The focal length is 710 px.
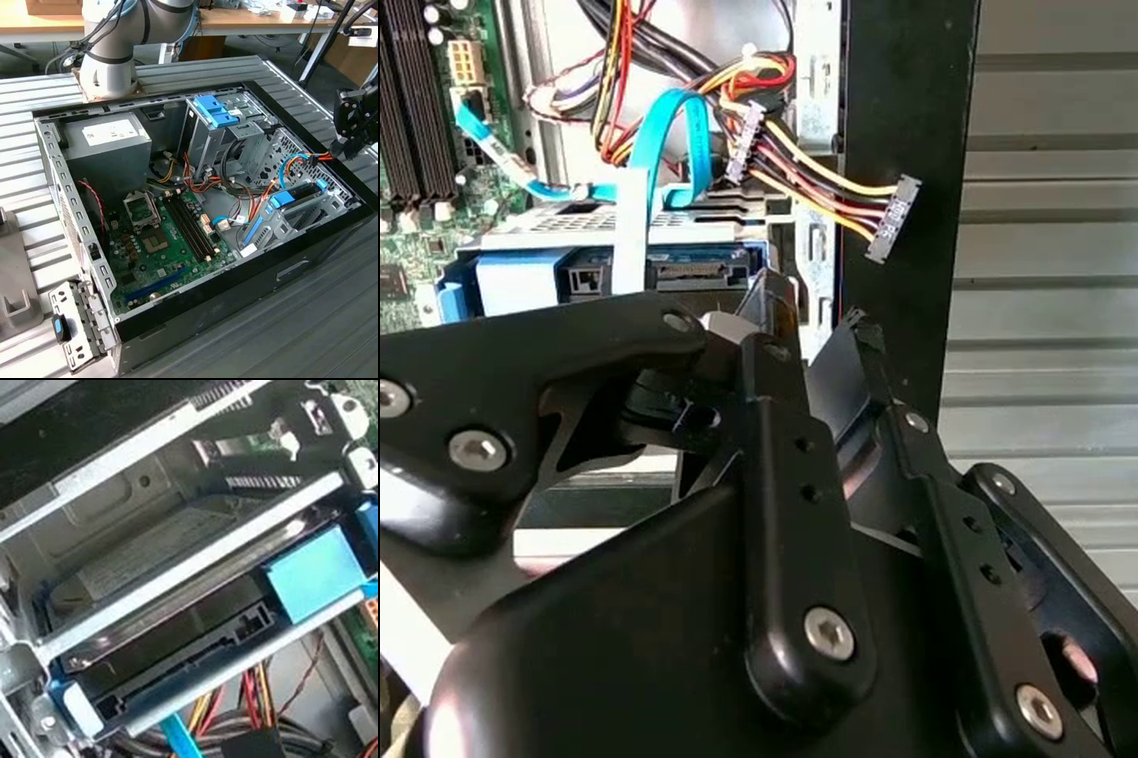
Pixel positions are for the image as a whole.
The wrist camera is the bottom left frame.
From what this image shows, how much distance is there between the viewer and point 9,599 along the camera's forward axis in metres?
0.264

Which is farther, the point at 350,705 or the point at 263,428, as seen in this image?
the point at 350,705

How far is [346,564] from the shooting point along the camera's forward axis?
0.234 m

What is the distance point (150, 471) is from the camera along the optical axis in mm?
376

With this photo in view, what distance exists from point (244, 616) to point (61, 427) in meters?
0.086

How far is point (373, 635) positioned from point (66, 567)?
166 millimetres

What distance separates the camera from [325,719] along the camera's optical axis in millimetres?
417

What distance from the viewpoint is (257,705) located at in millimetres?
328

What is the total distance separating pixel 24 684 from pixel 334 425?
127mm

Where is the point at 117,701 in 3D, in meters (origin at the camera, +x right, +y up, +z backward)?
(-0.023, -0.042, -0.226)

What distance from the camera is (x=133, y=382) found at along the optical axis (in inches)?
7.62

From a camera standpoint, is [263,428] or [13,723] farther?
[263,428]

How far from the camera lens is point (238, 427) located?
30.6cm

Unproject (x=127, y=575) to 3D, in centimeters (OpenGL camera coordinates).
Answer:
(-2.5, -0.3, -28.7)

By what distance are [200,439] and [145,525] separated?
52mm

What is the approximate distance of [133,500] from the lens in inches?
14.75
